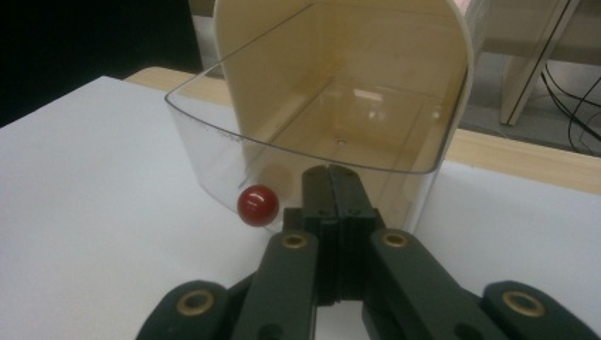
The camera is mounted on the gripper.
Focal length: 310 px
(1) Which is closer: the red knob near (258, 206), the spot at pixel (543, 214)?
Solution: red knob near (258, 206)
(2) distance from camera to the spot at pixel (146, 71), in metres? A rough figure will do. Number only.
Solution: 0.58
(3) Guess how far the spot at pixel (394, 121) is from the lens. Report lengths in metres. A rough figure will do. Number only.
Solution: 0.31
